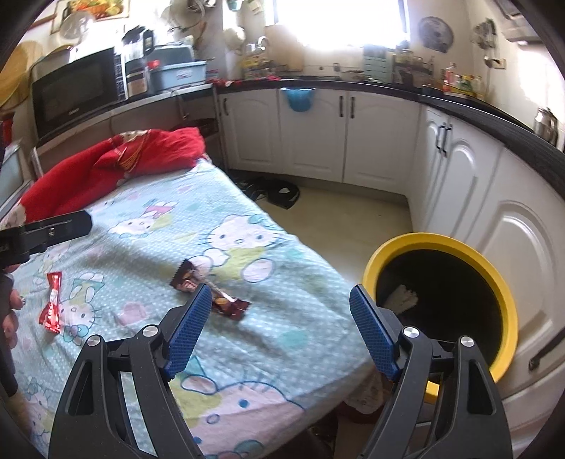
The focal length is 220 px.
What's the range from the camera to the surface at (416, 268), in mm? Return JSON.
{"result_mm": 322}
Estimate the distance between the camera and the red blanket @ (116, 158). Give it in mm. Return JSON.
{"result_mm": 374}
Looking at this photo, what's the depth of the surface at (263, 248), in mm? Return JSON.
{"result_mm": 234}
please estimate depth for the cartoon-cat bedsheet @ (282, 339)
Give it in mm. Return JSON.
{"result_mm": 156}
From where the camera stands, is the yellow-rimmed black bin @ (423, 239) or the surface at (259, 142) closer? Return JSON.
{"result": "yellow-rimmed black bin @ (423, 239)"}
